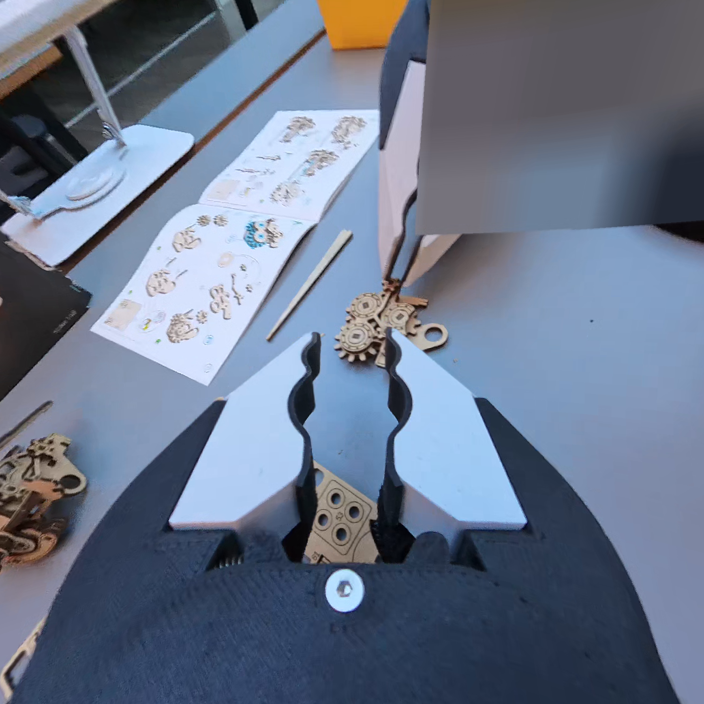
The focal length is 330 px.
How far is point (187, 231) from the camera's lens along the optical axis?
0.956 feet

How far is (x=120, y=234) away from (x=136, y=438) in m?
0.235

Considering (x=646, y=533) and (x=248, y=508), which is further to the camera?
(x=646, y=533)

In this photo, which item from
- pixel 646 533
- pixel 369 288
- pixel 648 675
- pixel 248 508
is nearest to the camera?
pixel 648 675

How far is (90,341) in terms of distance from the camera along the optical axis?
0.870ft

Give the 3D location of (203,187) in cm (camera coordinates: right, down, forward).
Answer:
(-15.1, -16.7, 34.1)

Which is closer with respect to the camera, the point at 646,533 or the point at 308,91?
the point at 646,533

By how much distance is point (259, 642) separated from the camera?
4.4cm

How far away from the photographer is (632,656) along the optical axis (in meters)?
0.044

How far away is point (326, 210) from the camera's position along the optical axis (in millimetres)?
273

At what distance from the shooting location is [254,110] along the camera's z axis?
39.8cm

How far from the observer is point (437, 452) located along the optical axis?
76 millimetres

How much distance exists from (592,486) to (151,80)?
422.1 centimetres

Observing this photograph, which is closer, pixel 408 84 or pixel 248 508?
pixel 248 508

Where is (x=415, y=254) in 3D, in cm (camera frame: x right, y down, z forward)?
(3.4, -5.2, 17.7)

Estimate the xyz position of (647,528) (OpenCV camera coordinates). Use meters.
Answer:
(0.117, 0.070, 0.126)

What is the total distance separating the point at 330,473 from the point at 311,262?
0.155m

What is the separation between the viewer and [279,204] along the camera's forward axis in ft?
0.946

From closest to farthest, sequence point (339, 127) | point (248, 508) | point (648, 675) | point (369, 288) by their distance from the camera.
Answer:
point (648, 675), point (248, 508), point (369, 288), point (339, 127)

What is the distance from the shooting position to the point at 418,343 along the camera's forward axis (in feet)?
0.619

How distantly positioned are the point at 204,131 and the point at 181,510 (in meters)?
0.472

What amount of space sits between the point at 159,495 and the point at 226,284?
209 mm

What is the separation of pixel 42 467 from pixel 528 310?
0.293 metres
